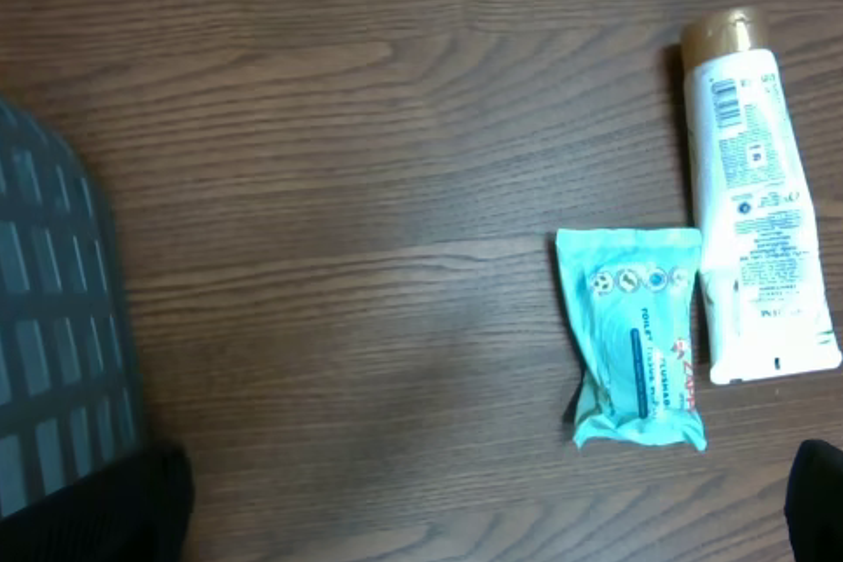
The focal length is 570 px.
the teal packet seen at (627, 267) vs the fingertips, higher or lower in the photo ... Higher.
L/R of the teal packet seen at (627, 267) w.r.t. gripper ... Right.
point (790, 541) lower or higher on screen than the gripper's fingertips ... Lower.
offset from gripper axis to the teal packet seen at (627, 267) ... Right: 8.3 cm; down: 6.9 cm.
